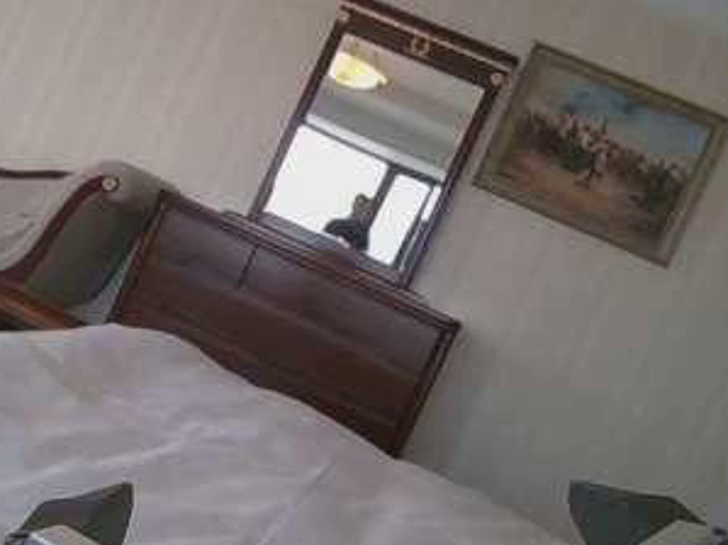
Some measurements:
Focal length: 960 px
The width across the framed painting at [597, 149] works out to 0.77 meters.
Measured in 3D, the distance from the framed painting at [597, 149] to the dark dresser at [322, 332] is 1.28 meters.
The distance between the lens and the dark dresser at [322, 332] is 3.28 meters.
